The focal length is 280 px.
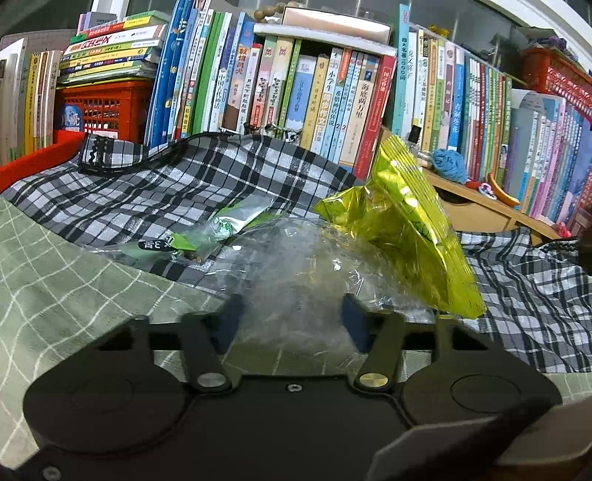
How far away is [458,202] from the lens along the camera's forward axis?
36.4 cm

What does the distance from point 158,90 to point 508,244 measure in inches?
23.43

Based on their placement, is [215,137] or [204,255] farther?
[215,137]

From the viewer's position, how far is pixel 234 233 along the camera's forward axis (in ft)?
0.73

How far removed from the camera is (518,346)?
19.4 cm

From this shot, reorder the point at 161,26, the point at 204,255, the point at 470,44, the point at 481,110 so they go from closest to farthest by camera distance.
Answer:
the point at 204,255 < the point at 161,26 < the point at 481,110 < the point at 470,44

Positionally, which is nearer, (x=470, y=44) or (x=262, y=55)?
(x=262, y=55)

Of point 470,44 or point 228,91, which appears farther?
point 470,44

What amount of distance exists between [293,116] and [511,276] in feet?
1.36

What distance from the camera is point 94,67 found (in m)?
0.32

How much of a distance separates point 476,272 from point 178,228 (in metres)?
0.36

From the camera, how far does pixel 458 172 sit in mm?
355

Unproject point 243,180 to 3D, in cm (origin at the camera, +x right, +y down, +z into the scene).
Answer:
(-7.0, -7.4, 38.0)

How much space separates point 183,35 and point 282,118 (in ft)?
0.67

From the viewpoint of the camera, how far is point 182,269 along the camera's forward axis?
20.1 centimetres

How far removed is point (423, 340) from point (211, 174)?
0.35 meters

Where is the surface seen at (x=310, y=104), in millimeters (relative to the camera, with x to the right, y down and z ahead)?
(25, -191, 383)

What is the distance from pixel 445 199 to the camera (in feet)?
1.21

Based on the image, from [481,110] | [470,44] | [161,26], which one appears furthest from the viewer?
[470,44]

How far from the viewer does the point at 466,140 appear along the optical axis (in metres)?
0.37

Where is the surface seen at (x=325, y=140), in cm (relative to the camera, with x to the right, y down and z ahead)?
(4.6, -13.6, 39.3)

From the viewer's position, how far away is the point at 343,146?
1.253ft

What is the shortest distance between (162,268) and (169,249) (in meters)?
0.02
